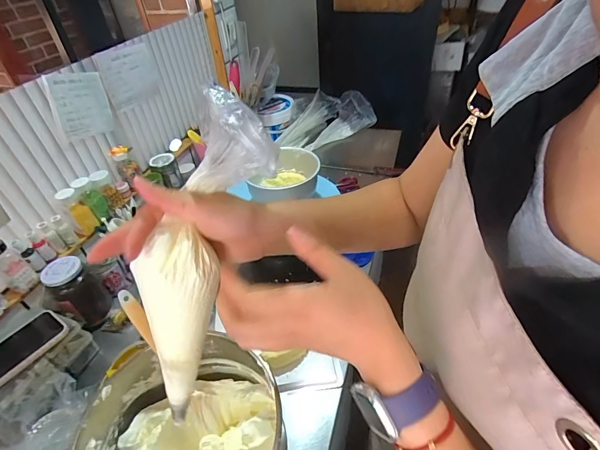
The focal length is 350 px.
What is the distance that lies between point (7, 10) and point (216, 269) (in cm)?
212.9

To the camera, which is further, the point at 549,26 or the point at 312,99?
the point at 312,99

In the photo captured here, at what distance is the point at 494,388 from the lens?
0.215 metres

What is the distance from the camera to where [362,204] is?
0.399 m

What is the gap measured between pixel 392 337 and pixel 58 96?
783 mm

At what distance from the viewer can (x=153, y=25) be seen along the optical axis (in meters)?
1.287

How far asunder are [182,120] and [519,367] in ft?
3.533

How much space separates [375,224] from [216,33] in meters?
1.050

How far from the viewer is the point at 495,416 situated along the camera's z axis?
0.220 meters

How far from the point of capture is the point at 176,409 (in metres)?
0.362

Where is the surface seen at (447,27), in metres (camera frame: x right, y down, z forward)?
(0.825, -1.108, 1.937)

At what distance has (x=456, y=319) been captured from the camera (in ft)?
0.810

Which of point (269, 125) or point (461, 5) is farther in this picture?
point (461, 5)

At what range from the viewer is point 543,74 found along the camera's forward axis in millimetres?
189

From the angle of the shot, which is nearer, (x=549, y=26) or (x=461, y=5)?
(x=549, y=26)

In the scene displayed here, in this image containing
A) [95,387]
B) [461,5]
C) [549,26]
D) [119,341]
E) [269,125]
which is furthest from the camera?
[461,5]

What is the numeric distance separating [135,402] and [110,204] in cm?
50.2

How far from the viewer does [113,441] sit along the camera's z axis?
1.479 feet

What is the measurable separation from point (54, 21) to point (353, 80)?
149.7cm

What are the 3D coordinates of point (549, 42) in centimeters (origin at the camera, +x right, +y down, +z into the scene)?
(14.5, -10.6, 20.1)

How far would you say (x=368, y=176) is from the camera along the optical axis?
43.39 inches

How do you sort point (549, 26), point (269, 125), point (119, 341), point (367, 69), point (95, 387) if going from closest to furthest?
point (549, 26)
point (95, 387)
point (119, 341)
point (269, 125)
point (367, 69)

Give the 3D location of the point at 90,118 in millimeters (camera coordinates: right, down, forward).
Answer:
(-464, -236, 765)
